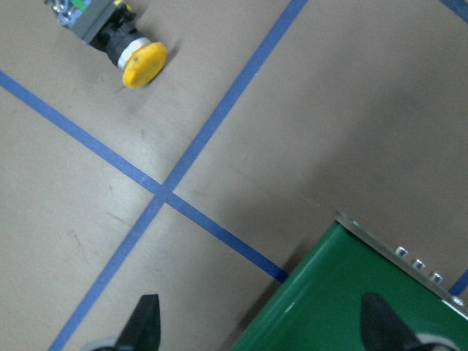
1. how much to nudge the hand left or right for the yellow button
Answer in cm.
7.2 cm to the left
2. How far ahead of the fingertips is the yellow button, measured along the gripper's pointing direction? Answer in cm.
7.9 cm
